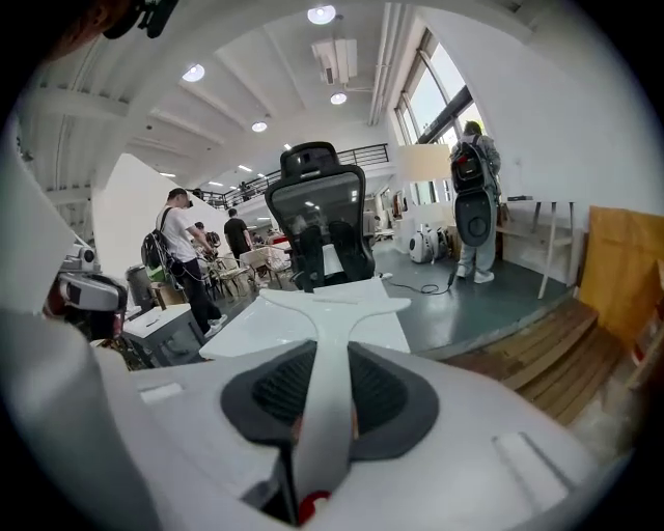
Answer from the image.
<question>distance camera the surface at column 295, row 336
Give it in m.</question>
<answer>About 0.43 metres.</answer>
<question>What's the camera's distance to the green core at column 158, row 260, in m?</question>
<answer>No green core in view, so I can't say.</answer>
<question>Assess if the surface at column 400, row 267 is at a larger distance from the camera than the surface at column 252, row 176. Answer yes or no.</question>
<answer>No.</answer>
